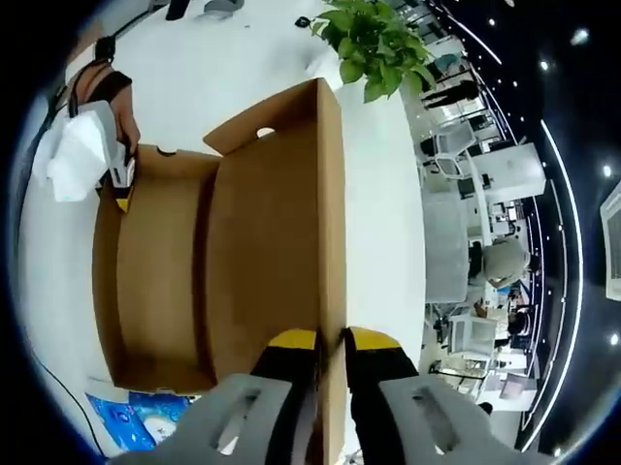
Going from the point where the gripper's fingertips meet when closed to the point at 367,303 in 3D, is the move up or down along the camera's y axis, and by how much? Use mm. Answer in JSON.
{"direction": "down", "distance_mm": 105}

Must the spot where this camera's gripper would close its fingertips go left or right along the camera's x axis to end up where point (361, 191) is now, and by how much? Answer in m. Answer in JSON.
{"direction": "right", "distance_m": 0.089}

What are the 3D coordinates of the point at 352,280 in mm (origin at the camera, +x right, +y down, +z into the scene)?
(68, 97, 454)

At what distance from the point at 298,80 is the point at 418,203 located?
1.992 ft

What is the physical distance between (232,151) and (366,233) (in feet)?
1.234

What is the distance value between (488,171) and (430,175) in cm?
277.9

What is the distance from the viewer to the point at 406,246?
622 millimetres

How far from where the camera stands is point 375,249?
0.517 meters

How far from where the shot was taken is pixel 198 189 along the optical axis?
240 mm

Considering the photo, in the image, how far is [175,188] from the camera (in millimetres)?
219

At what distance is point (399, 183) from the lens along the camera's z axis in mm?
652

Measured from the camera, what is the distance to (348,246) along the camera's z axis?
0.460 metres

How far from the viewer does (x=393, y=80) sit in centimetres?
33.0

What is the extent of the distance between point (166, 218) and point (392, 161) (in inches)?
26.35

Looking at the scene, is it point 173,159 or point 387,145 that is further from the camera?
point 387,145

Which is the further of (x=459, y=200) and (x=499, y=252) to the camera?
(x=499, y=252)

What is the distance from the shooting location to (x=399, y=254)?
1.934 feet

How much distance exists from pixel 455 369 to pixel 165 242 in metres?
3.803

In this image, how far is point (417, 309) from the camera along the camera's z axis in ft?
2.083

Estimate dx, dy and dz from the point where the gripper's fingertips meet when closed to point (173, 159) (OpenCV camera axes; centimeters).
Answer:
(-19.7, -15.3, 6.5)

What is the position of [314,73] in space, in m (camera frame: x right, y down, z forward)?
(-0.021, -0.464, 0.440)

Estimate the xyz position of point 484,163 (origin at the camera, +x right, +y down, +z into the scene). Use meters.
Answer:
(3.775, -1.738, 3.437)

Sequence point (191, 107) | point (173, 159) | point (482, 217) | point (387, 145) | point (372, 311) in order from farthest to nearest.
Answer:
point (482, 217) → point (387, 145) → point (372, 311) → point (191, 107) → point (173, 159)

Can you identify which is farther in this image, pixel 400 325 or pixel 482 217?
pixel 482 217

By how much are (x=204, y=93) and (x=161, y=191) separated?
0.782 ft

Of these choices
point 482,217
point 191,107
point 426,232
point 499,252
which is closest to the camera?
point 191,107

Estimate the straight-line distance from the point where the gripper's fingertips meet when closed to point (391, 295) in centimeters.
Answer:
46.5
